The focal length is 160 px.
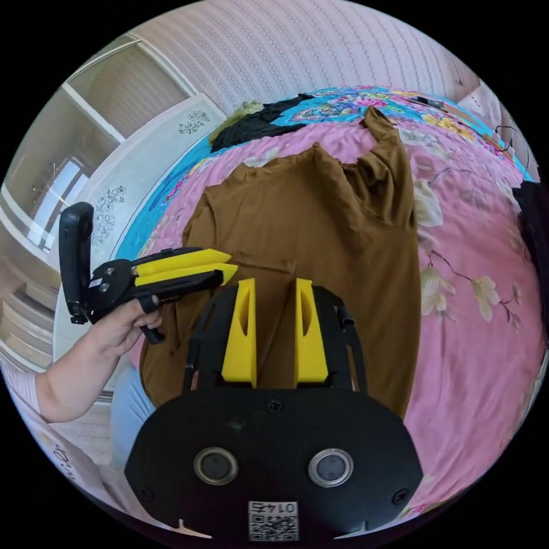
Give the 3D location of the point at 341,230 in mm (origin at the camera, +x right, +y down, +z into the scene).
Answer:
(78, -58, 174)

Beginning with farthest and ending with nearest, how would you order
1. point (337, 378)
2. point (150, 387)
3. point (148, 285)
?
point (150, 387)
point (148, 285)
point (337, 378)

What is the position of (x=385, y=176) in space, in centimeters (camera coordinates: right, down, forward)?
(14.2, -13.2, 15.2)

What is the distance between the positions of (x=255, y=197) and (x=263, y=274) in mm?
160

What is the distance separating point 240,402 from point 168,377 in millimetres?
257

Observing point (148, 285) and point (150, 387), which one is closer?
point (148, 285)

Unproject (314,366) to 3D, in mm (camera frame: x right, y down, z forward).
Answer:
(17, 37, 61)

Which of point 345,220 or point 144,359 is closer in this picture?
point 345,220

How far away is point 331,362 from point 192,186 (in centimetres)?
61.8

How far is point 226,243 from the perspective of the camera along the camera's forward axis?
0.252 m

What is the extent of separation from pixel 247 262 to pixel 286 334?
0.358 feet

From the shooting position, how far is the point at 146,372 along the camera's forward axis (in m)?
0.235

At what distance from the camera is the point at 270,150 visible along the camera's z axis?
1.107ft

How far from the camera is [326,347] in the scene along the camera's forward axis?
69mm

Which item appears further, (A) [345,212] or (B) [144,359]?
(B) [144,359]

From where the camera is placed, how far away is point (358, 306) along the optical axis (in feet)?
0.456

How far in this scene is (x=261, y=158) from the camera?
335 millimetres

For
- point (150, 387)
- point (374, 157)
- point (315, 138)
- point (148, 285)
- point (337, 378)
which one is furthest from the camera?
point (315, 138)

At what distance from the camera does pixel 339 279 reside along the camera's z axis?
0.158 metres

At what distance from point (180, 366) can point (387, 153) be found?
46.2cm

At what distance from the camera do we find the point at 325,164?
7.53 inches

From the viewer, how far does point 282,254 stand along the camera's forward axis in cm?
20.0
